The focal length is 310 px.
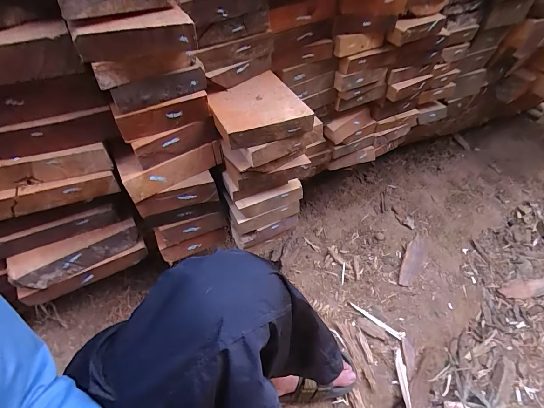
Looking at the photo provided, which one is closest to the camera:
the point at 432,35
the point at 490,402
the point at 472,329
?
the point at 432,35

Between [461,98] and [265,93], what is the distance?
66.9 cm

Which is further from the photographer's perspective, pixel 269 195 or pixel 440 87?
pixel 440 87

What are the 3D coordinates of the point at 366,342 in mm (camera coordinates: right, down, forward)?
(213, 311, 701)

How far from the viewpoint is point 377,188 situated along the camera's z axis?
994 millimetres

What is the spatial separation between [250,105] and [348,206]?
0.583 metres

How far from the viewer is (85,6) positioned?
30.4 cm

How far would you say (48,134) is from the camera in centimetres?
38.1

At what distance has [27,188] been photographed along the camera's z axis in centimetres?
41.8

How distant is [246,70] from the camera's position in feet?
1.546

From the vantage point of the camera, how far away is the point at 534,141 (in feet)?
3.669

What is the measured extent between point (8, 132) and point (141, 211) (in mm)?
186

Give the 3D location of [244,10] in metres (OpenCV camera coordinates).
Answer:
(-0.036, -0.251, 0.405)

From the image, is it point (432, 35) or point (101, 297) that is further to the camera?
point (101, 297)

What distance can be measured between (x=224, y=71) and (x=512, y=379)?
91.3 centimetres

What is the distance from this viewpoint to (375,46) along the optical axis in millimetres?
575

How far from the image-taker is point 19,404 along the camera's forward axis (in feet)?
0.970

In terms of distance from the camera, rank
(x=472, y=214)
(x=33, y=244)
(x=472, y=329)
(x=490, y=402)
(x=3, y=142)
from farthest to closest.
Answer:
(x=472, y=214)
(x=472, y=329)
(x=490, y=402)
(x=33, y=244)
(x=3, y=142)

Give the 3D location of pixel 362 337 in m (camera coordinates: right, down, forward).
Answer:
(0.205, 0.304, 0.709)

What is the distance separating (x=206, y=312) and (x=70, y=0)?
0.315m

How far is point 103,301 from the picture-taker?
2.355ft

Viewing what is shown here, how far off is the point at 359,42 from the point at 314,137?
22.2 cm

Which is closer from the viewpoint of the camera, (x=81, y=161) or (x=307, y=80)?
(x=81, y=161)
